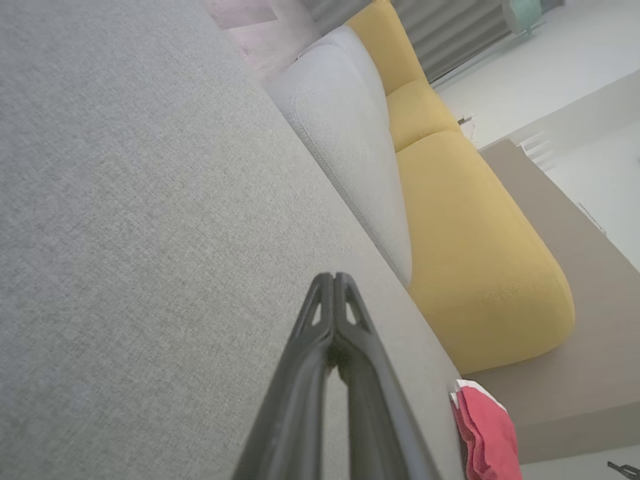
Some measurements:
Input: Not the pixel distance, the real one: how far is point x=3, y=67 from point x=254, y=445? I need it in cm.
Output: approx. 21.7cm
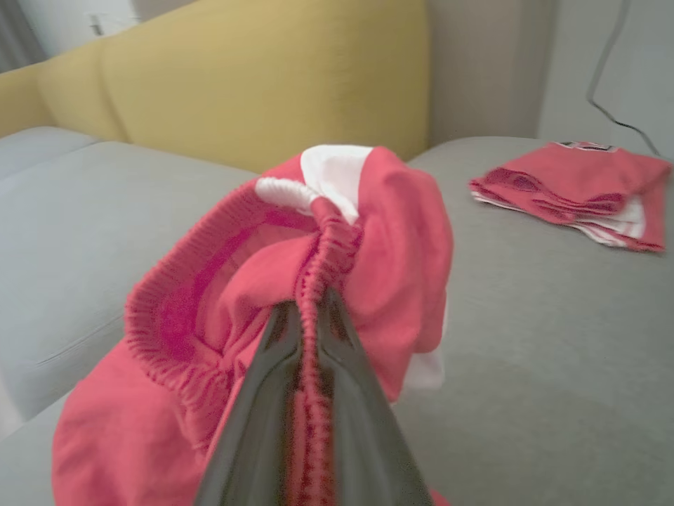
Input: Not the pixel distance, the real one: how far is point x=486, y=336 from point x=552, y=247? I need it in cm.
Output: approx. 14.7cm
